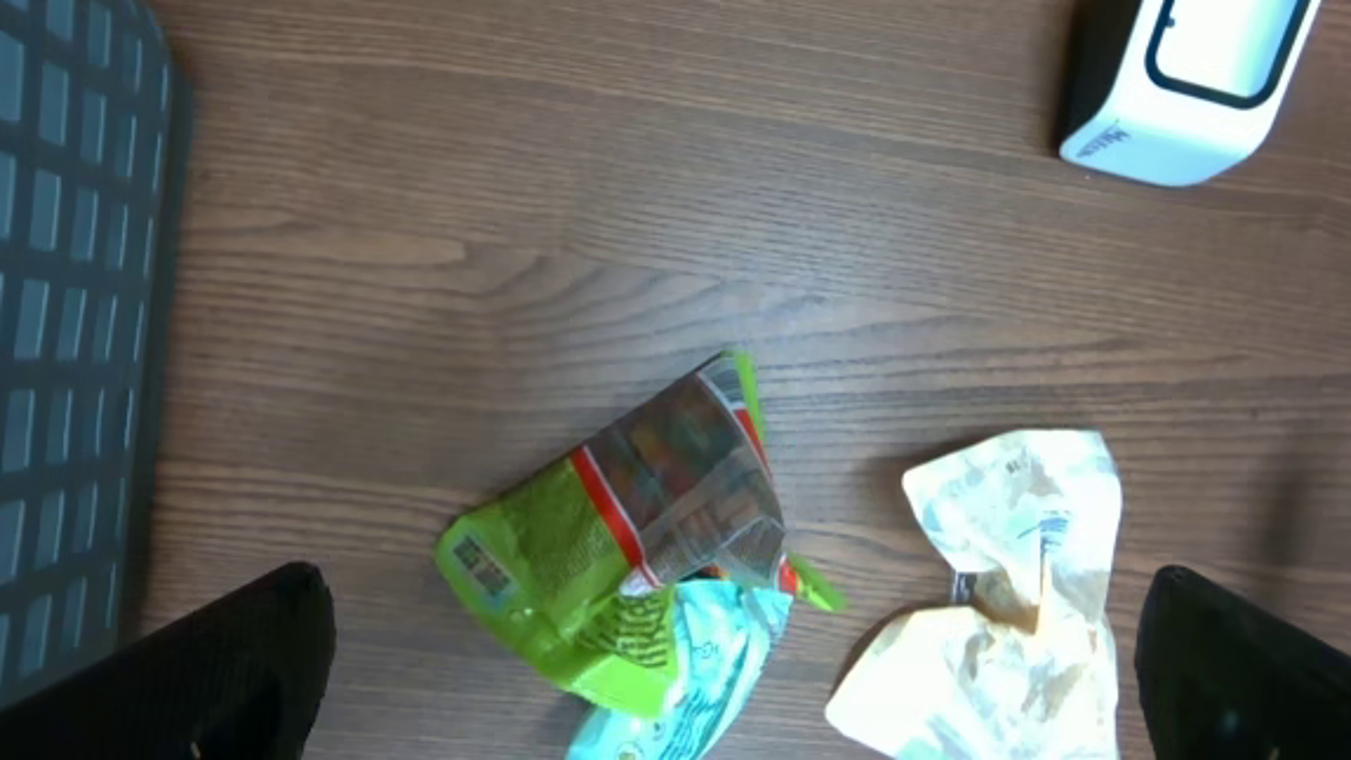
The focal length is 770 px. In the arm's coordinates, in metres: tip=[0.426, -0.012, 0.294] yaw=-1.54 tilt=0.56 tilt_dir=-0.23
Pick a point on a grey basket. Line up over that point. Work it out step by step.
Grey basket: at (78, 100)
Where the gripper would land: (629, 458)
Offset right in the picture ≈ -0.204 m
Offset up in the picture ≈ 0.132 m
Picture right, in the arm's axes = (cos(yaw), sin(yaw)) = (cos(-1.54), sin(-1.54)) = (0.031, -1.000)
Picture up, in the arm's axes = (-sin(yaw), cos(yaw)) = (1.000, 0.031)
Move = offset right · picture right + offset up · picture up = -0.204 · (0.031, -1.000) + 0.132 · (1.000, 0.031) = (0.126, 0.208) m
Target = tip + move = (0.426, -0.012) + (0.126, 0.208) = (0.552, 0.196) m
Length of the move = √(0.126² + 0.208²) = 0.243 m
Lined up already (within 0.02 m)? 0.243 ≥ 0.02, so no
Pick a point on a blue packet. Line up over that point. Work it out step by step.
Blue packet: at (728, 617)
Where the gripper would land: (629, 458)
Offset right in the picture ≈ 0.045 m
Offset up in the picture ≈ -0.069 m
Picture right, in the arm's axes = (cos(yaw), sin(yaw)) = (cos(-1.54), sin(-1.54)) = (0.031, -1.000)
Picture up, in the arm's axes = (-sin(yaw), cos(yaw)) = (1.000, 0.031)
Move = offset right · picture right + offset up · picture up = 0.045 · (0.031, -1.000) + (-0.069) · (1.000, 0.031) = (-0.068, -0.047) m
Target = tip + move = (0.426, -0.012) + (-0.068, -0.047) = (0.358, -0.059) m
Length of the move = √((-0.068)² + (-0.047)²) = 0.083 m
Lined up already (within 0.02 m)? 0.083 ≥ 0.02, so no
